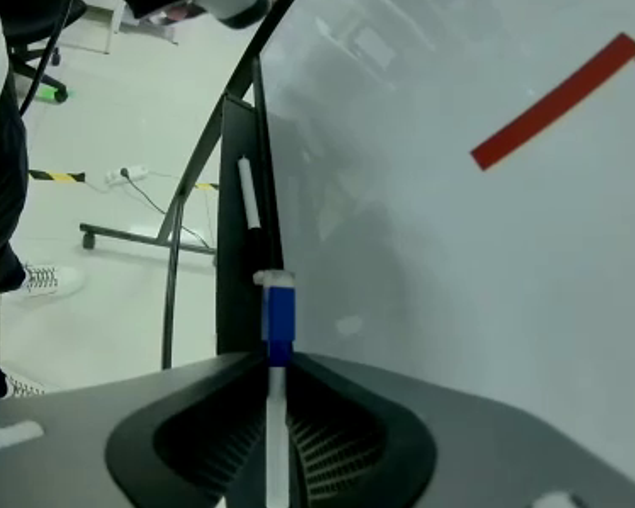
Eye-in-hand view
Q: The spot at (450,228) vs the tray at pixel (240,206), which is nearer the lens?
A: the spot at (450,228)
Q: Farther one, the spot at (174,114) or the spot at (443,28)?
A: the spot at (174,114)
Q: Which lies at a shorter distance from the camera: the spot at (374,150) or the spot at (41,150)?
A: the spot at (374,150)
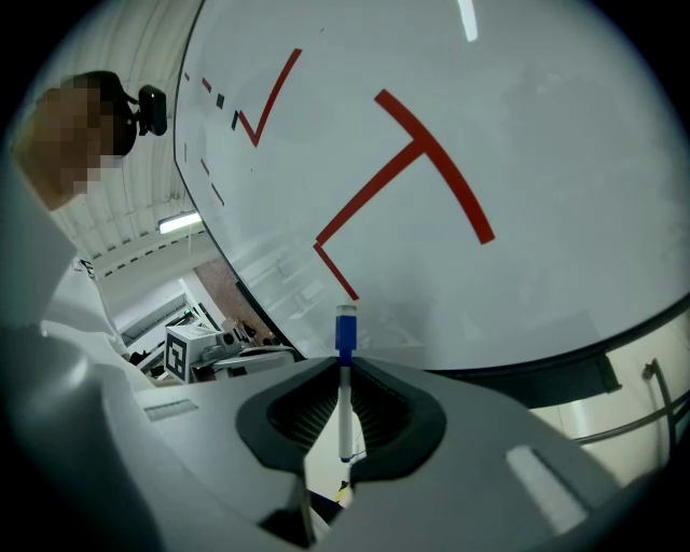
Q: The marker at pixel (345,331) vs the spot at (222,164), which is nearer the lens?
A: the marker at pixel (345,331)
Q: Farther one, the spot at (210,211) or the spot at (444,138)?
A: the spot at (210,211)
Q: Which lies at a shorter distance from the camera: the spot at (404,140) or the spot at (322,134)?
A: the spot at (404,140)
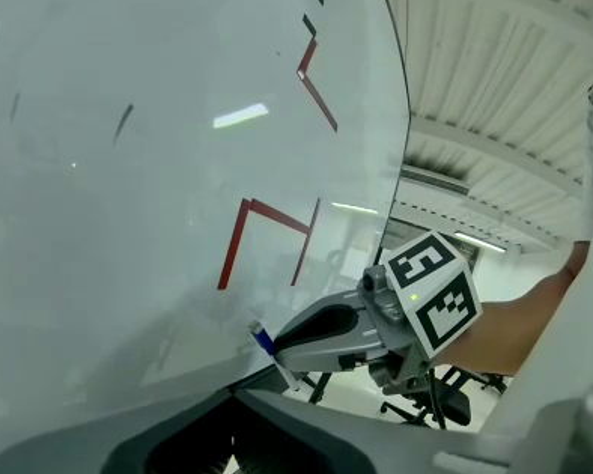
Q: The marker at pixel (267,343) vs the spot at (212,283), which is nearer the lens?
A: the spot at (212,283)
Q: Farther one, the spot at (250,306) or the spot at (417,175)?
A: the spot at (417,175)
